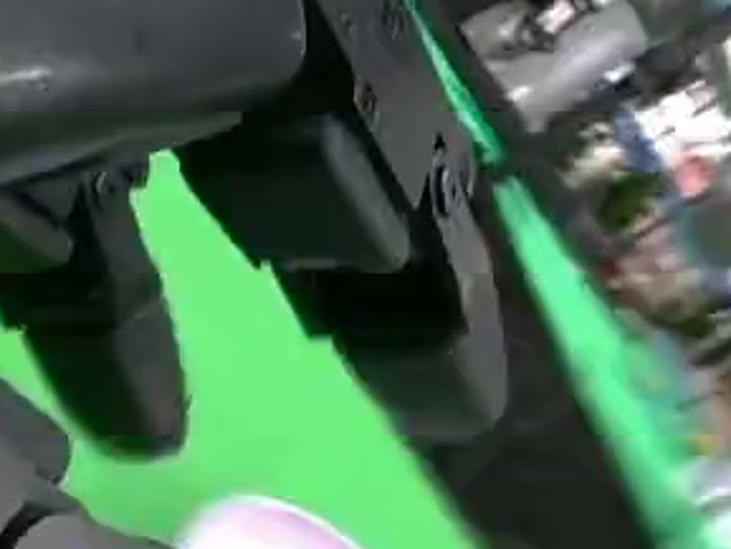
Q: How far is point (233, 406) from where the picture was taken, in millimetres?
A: 409 millimeters
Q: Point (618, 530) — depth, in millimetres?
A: 986 millimeters
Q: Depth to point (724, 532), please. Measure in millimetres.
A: 1010 millimeters
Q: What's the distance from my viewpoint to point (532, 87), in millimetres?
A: 1585 millimeters
